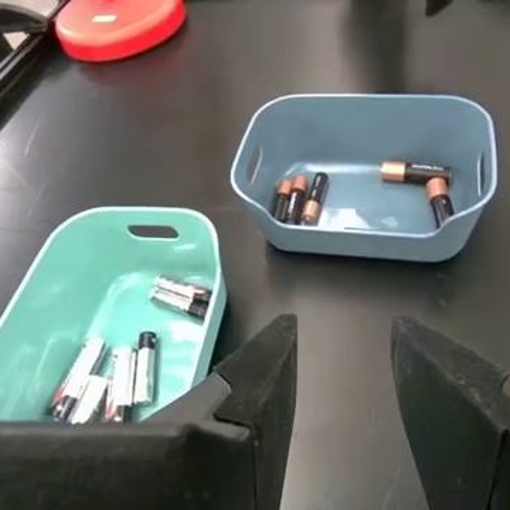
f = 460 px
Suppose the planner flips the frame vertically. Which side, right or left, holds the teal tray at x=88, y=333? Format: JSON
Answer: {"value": "left"}
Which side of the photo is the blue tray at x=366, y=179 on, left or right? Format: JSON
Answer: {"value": "right"}
